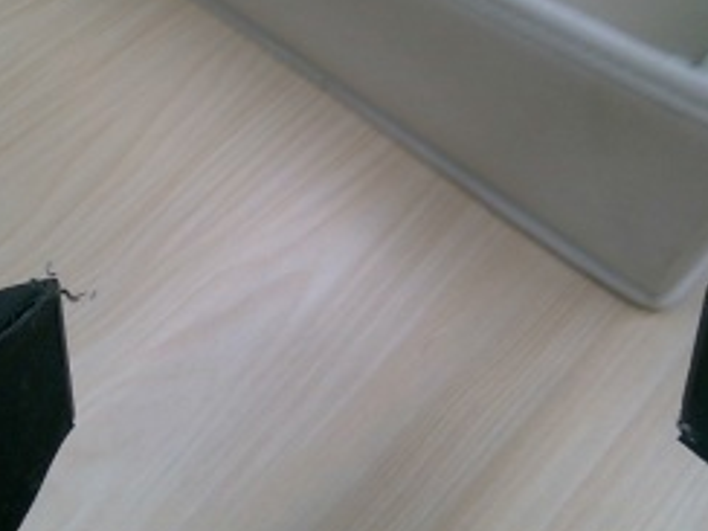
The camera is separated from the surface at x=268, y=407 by 24 cm.
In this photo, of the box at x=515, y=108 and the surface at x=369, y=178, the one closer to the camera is the box at x=515, y=108.
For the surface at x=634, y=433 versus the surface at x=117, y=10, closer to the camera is the surface at x=634, y=433.
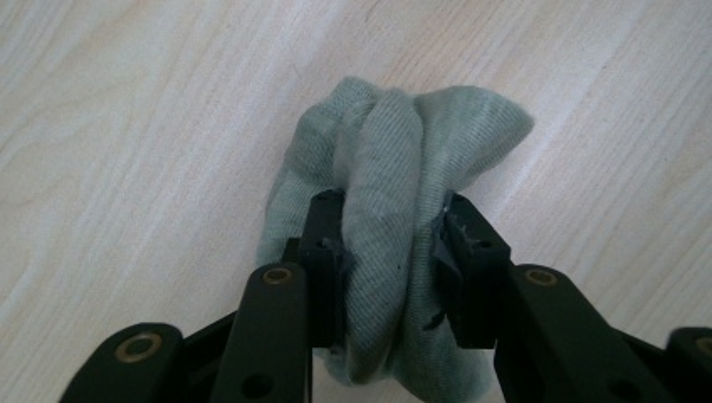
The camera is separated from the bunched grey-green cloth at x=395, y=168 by 8 cm.
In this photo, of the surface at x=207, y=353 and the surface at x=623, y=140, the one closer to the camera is the surface at x=207, y=353.
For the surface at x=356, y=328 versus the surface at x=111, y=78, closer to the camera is the surface at x=356, y=328.
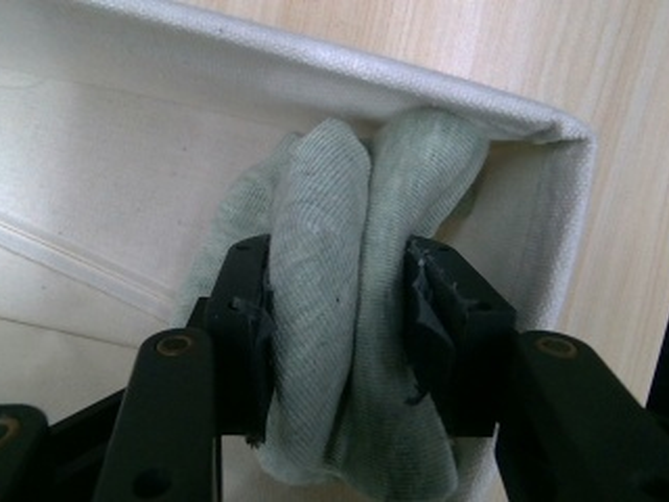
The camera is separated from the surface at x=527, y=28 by 19 cm.
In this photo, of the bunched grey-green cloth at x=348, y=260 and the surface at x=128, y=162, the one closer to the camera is the bunched grey-green cloth at x=348, y=260.
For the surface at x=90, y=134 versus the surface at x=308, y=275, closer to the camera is the surface at x=308, y=275.
